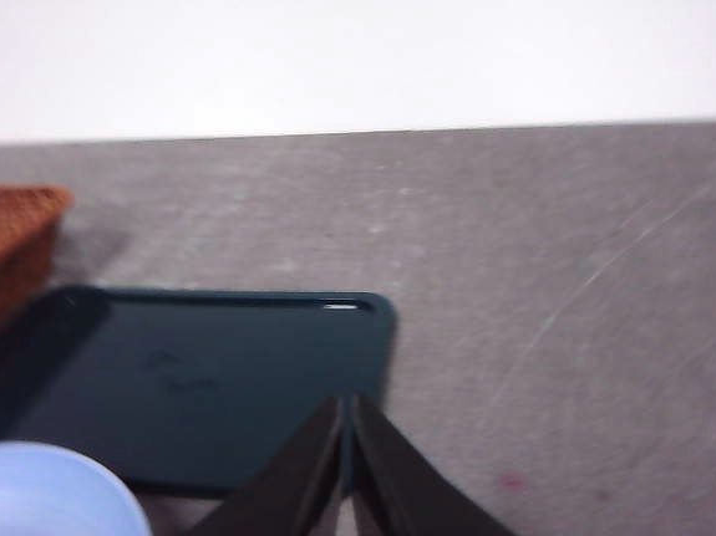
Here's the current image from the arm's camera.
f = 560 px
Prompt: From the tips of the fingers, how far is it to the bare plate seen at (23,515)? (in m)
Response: Something like 0.220 m.

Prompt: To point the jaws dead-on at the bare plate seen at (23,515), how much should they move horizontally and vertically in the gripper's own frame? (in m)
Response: You'd move 0.150 m left and 0.127 m down.

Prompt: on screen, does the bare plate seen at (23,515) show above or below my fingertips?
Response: In the frame, the bare plate seen at (23,515) is below the fingertips.

